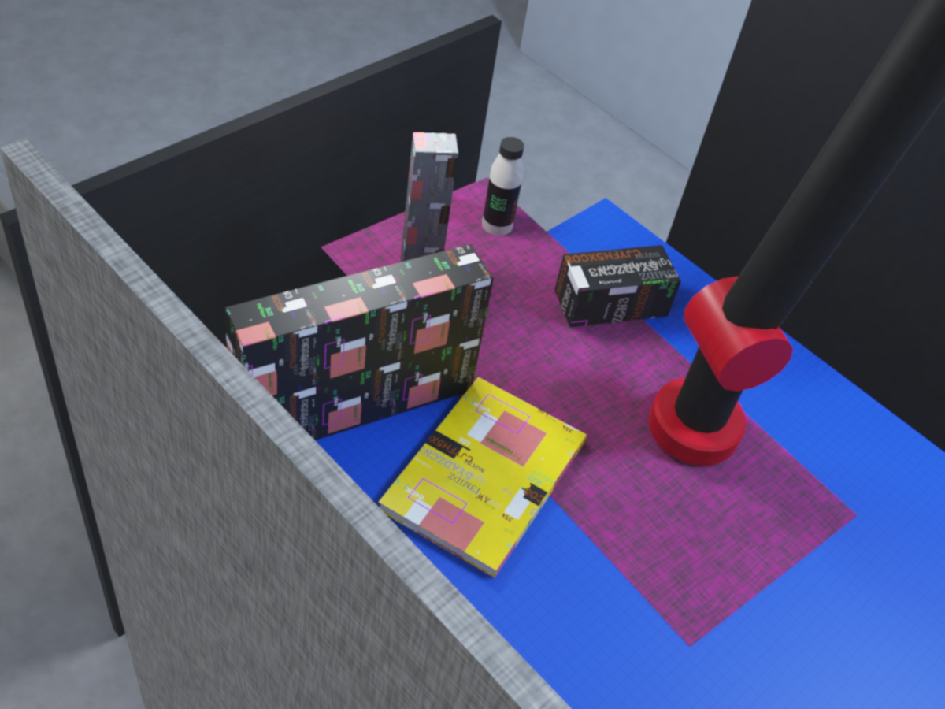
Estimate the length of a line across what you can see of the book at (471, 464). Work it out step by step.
Real span ≈ 14.5 cm
Edges: (430, 437), (539, 510)
Span in pixels = √((539 − 430)² + (510 − 437)²) = 131 px
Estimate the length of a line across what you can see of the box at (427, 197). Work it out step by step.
Real span ≈ 5.1 cm
Edges: (407, 196), (450, 200)
Span in pixels = √((450 − 407)² + (200 − 196)²) = 43 px
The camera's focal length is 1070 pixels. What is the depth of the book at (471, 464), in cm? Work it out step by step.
Depth = focal length × real span / span in pixels = 1070 × 14.5 / 131 = 118.4 cm
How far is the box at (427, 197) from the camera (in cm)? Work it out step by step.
Depth = focal length × real span / span in pixels = 1070 × 5.1 / 43 = 126.9 cm
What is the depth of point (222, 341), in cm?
154.6
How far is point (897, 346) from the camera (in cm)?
156.6
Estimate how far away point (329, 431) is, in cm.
118.5
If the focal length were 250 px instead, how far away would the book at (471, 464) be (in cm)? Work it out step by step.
Depth = focal length × real span / span in pixels = 250 × 14.5 / 131 = 27.7 cm
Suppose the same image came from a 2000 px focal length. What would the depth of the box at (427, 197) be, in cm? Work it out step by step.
Depth = focal length × real span / span in pixels = 2000 × 5.1 / 43 = 237.2 cm
